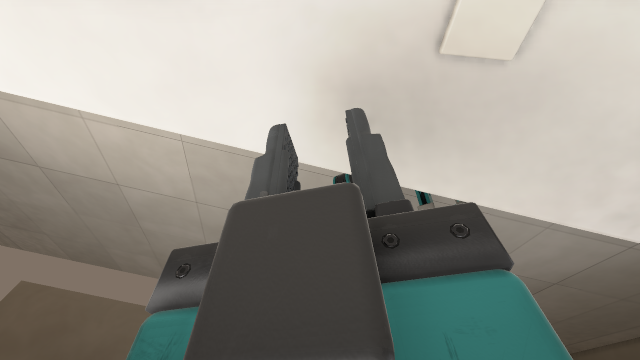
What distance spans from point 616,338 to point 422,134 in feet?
11.53

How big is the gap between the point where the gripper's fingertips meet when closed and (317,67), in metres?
0.07

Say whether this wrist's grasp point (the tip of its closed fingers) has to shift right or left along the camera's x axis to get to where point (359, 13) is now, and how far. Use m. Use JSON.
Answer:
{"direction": "right", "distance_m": 0.025}

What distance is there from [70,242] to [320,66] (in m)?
3.19

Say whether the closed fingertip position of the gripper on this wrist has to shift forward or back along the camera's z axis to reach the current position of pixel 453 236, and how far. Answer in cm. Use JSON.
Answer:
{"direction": "back", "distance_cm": 9.1}

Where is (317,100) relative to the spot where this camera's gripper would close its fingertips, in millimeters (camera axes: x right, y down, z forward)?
(-2, -38, 50)

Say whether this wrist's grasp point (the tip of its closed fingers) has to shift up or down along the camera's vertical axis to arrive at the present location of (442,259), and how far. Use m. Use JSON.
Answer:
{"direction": "down", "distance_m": 0.046}

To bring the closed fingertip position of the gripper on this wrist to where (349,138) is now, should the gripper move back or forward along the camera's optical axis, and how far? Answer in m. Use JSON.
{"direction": "back", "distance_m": 0.032}

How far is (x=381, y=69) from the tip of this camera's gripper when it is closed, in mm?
74

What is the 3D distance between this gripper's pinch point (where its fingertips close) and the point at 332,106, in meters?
0.06

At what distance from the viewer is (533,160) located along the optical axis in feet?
0.72

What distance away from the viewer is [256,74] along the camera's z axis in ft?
0.65

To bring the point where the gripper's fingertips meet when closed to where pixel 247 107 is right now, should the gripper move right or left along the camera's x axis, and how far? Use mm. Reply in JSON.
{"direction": "left", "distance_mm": 63}

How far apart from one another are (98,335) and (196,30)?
440.8 centimetres

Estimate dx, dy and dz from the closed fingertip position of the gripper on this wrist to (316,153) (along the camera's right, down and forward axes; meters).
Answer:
(-0.003, 0.001, 0.088)

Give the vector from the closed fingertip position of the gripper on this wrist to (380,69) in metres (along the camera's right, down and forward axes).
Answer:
(0.044, -0.053, 0.027)

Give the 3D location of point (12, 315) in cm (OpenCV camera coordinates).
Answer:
(-372.8, 164.3, 307.3)

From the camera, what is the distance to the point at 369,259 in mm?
43

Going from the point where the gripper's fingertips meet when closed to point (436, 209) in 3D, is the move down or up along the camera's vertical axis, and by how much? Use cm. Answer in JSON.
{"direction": "down", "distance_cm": 3.5}

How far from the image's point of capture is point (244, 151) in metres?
1.29
